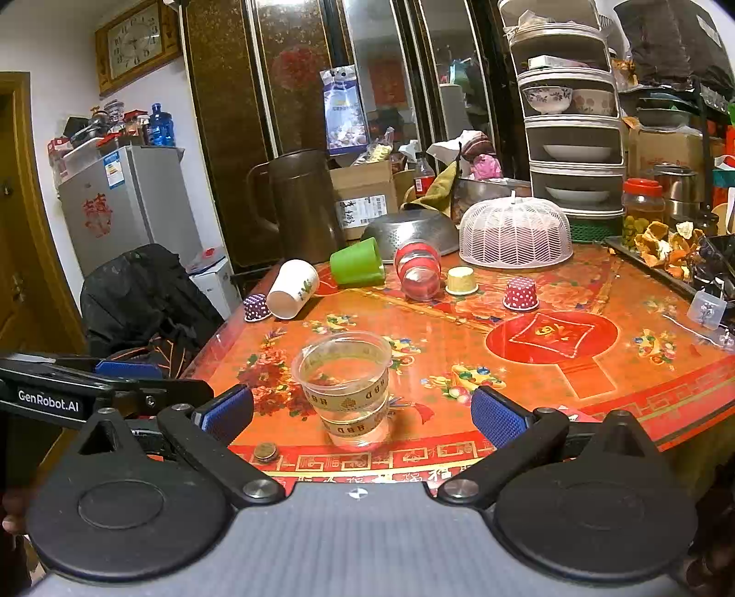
<question>Estimate the distance between the camera and the spot at pixel x=440, y=157. [inches]</question>
<answer>approx. 33.7 inches</answer>
<question>Estimate the distance between the camera and the spot at pixel x=288, y=173. [inches]</question>
<answer>approx. 27.3 inches</answer>
<question>Estimate the distance between the camera and the spot at pixel x=272, y=559. [inches]</question>
<answer>approx. 1.5 inches</answer>
<question>Estimate the distance between the camera and the spot at pixel x=261, y=391. [inches]</question>
<answer>approx. 14.0 inches</answer>
<question>Estimate the distance between the camera and the spot at pixel x=480, y=164. [inches]</question>
<answer>approx. 30.5 inches</answer>
<question>Estimate the distance between the camera and the spot at pixel x=251, y=99. [inches]</question>
<answer>approx. 44.6 inches</answer>
<question>Distance, the spot at pixel x=545, y=165 to the spot at pixel x=440, y=157 in inches?</question>
<answer>approx. 13.0 inches</answer>
<question>Give the depth of the spot at pixel x=545, y=165 relative to the camera. [inches]</question>
<answer>approx. 23.4 inches</answer>
